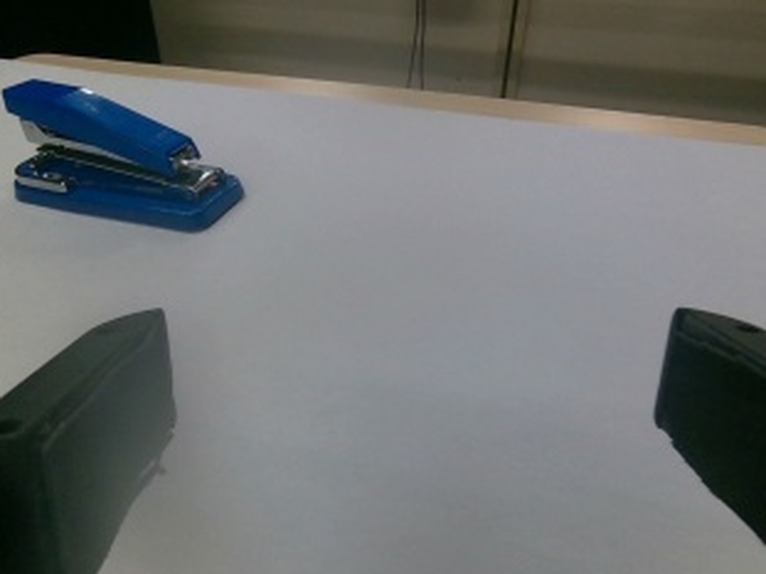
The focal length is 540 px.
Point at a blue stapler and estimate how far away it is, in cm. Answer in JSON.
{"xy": [114, 168], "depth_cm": 28.8}
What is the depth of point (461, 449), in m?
0.172
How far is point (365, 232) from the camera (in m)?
0.273
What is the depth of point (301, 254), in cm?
25.8
